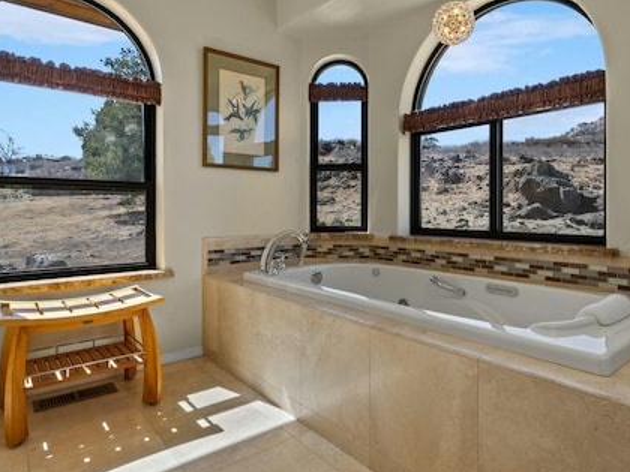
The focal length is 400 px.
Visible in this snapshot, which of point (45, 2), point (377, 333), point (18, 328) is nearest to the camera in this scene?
point (377, 333)

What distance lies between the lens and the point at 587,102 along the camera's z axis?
6.73ft

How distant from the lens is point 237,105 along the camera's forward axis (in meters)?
2.88

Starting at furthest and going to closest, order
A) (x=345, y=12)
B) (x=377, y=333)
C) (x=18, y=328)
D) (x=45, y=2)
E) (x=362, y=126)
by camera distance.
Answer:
(x=362, y=126), (x=345, y=12), (x=45, y=2), (x=18, y=328), (x=377, y=333)

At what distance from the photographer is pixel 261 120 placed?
3.02 metres

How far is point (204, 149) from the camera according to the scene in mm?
2751

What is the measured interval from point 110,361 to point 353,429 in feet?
4.34

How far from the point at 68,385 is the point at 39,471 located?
80cm

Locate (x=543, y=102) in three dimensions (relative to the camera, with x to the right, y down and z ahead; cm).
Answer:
(131, -77, 218)

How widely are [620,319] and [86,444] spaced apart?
221cm

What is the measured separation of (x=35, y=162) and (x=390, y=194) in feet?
7.47

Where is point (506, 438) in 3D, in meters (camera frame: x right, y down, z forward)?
(0.54, 0.56, 1.10)

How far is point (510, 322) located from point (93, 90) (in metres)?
2.74

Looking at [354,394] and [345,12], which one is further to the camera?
[345,12]

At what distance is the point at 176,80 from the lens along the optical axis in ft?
8.59

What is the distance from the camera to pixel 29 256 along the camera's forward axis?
7.56 feet

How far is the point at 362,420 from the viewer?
1565 millimetres

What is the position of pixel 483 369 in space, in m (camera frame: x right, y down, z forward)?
(0.50, 0.39, 1.16)

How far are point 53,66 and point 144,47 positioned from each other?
0.58m

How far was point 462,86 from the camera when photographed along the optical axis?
270cm

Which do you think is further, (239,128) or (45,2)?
(239,128)

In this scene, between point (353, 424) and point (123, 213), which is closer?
point (353, 424)

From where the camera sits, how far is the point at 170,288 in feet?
8.77
